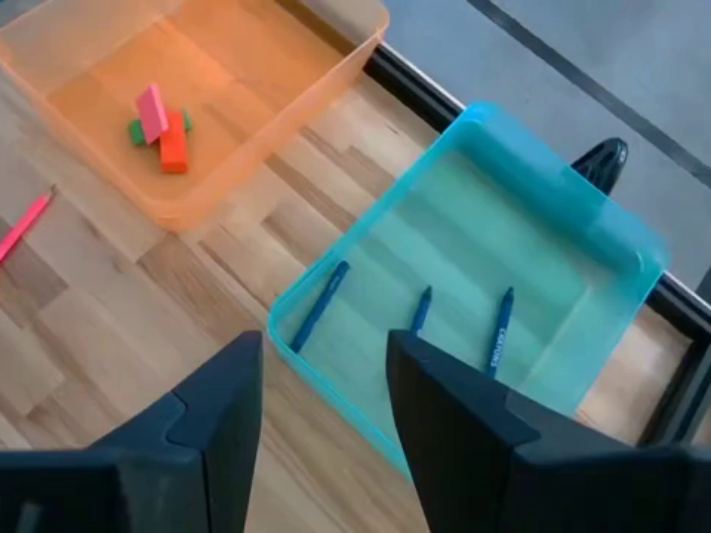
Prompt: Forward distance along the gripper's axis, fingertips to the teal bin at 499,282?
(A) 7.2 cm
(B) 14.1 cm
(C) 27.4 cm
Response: C

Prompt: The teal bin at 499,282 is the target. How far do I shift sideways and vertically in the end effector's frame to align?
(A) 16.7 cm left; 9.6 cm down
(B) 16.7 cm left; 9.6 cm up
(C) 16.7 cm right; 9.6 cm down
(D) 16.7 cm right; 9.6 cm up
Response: C

